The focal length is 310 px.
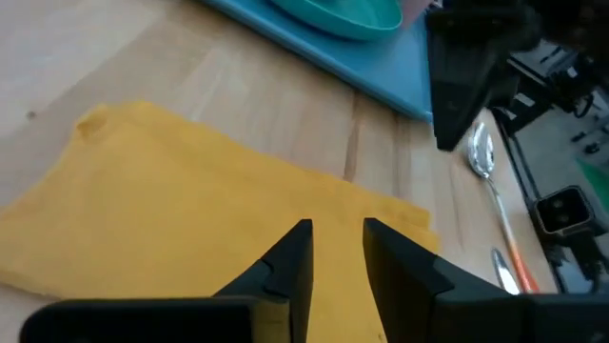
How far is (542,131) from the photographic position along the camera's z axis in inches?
127.25

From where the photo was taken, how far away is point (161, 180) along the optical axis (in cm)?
17.2

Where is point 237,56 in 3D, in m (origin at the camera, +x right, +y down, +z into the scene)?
(-0.063, -0.107, 0.277)

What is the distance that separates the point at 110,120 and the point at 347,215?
15.9cm

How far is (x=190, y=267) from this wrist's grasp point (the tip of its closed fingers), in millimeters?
87

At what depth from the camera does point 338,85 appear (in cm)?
32.2

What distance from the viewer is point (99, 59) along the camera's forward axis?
210mm

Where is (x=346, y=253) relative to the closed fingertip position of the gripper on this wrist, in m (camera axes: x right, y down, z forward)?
(0.015, 0.031, 0.087)

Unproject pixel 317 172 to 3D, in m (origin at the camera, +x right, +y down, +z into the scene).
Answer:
(0.008, -0.002, 0.235)

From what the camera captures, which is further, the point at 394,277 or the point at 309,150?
the point at 309,150

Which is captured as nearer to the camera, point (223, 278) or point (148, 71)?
point (223, 278)

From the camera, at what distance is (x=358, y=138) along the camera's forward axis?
0.938ft

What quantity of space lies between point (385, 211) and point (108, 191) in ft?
0.61

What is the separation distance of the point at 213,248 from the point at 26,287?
0.250ft

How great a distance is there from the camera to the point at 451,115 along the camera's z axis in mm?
193

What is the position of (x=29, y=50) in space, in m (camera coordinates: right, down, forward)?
(-0.174, -0.078, 0.191)

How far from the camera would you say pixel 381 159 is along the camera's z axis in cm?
28.3

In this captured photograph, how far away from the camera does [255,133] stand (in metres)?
0.23

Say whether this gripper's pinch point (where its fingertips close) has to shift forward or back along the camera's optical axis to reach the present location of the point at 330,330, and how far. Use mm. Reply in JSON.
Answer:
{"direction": "forward", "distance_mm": 58}

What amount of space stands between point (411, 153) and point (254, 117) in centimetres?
16.2

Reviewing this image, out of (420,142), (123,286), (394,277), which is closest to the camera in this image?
(394,277)

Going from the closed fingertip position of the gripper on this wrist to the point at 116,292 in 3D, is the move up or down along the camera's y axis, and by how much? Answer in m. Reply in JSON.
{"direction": "down", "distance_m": 0.032}

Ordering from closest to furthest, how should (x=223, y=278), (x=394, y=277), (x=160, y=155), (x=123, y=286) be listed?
(x=394, y=277) → (x=123, y=286) → (x=223, y=278) → (x=160, y=155)

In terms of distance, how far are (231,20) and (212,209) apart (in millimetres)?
217

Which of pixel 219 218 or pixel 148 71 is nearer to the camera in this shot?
pixel 219 218

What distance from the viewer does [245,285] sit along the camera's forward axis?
6.2 cm

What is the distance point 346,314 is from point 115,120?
17.5cm
